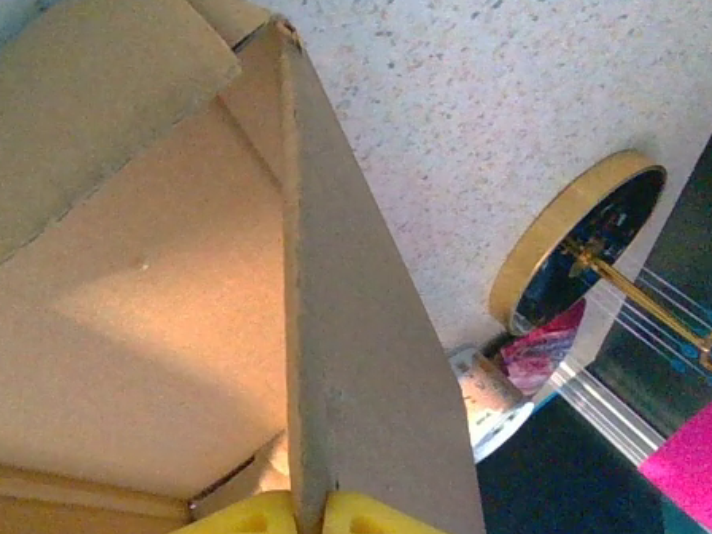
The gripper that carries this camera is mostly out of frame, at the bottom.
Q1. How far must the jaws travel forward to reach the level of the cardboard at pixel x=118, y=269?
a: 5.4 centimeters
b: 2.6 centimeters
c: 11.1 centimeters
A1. c: 11.1 centimeters

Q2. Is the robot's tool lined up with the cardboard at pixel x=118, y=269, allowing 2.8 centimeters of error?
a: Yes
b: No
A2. b: No

